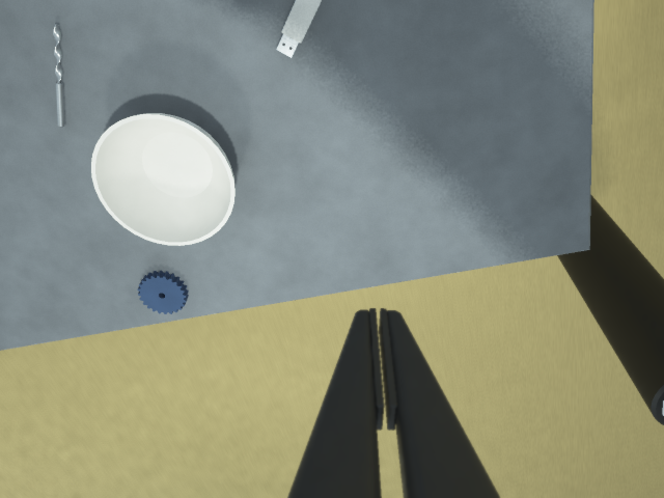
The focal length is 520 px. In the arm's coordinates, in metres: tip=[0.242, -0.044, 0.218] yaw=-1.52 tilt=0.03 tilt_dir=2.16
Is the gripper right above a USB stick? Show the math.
USB stick: at (297, 25)
Going straight down, the gripper lands at: (365, 64)
Offset right in the image ≈ -0.047 m
Offset up in the image ≈ 0.026 m
Image right, in the arm's axes = (cos(yaw), sin(yaw)) = (cos(-1.52), sin(-1.52)) = (0.051, -0.999)
Image up, in the arm's axes = (-sin(yaw), cos(yaw)) = (0.999, 0.051)
Move = offset right × image right + offset up × image up = -0.047 × (0.051, -0.999) + 0.026 × (0.999, 0.051) = (0.024, 0.048) m
Goal = tip + move = (0.242, -0.044) + (0.024, 0.048) = (0.266, 0.004) m
Length of the move = √(0.024² + 0.048²) = 0.054 m
Lined up (within 0.02 m)? 0.054 ≥ 0.02, so no
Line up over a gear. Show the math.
Gear: at (163, 292)
Going straight down, the gripper lands at: (365, 64)
Offset right in the image ≈ -0.176 m
Offset up in the image ≈ -0.200 m
Image right, in the arm's axes = (cos(yaw), sin(yaw)) = (cos(-1.52), sin(-1.52)) = (0.051, -0.999)
Image up, in the arm's axes = (-sin(yaw), cos(yaw)) = (0.999, 0.051)
Move = offset right × image right + offset up × image up = -0.176 × (0.051, -0.999) + (-0.200) × (0.999, 0.051) = (-0.209, 0.166) m
Goal = tip + move = (0.242, -0.044) + (-0.209, 0.166) = (0.033, 0.122) m
Length of the move = √((-0.209)² + 0.166²) = 0.267 m
Lined up already (within 0.02 m)? 0.267 ≥ 0.02, so no
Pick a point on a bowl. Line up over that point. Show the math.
Bowl: at (163, 178)
Going straight down, the gripper lands at: (365, 64)
Offset right in the image ≈ -0.159 m
Offset up in the image ≈ -0.090 m
Image right, in the arm's axes = (cos(yaw), sin(yaw)) = (cos(-1.52), sin(-1.52)) = (0.051, -0.999)
Image up, in the arm's axes = (-sin(yaw), cos(yaw)) = (0.999, 0.051)
Move = offset right × image right + offset up × image up = -0.159 × (0.051, -0.999) + (-0.090) × (0.999, 0.051) = (-0.098, 0.154) m
Goal = tip + move = (0.242, -0.044) + (-0.098, 0.154) = (0.144, 0.110) m
Length of the move = √((-0.098)² + 0.154²) = 0.183 m
Lined up already (within 0.02 m)? 0.183 ≥ 0.02, so no
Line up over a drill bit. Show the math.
Drill bit: at (59, 77)
Going straight down, the gripper lands at: (365, 64)
Offset right in the image ≈ -0.222 m
Offset up in the image ≈ -0.011 m
Image right, in the arm's axes = (cos(yaw), sin(yaw)) = (cos(-1.52), sin(-1.52)) = (0.051, -0.999)
Image up, in the arm's axes = (-sin(yaw), cos(yaw)) = (0.999, 0.051)
Move = offset right × image right + offset up × image up = -0.222 × (0.051, -0.999) + (-0.011) × (0.999, 0.051) = (-0.022, 0.221) m
Goal = tip + move = (0.242, -0.044) + (-0.022, 0.221) = (0.220, 0.177) m
Length of the move = √((-0.022)² + 0.221²) = 0.222 m
Lined up already (within 0.02 m)? 0.222 ≥ 0.02, so no
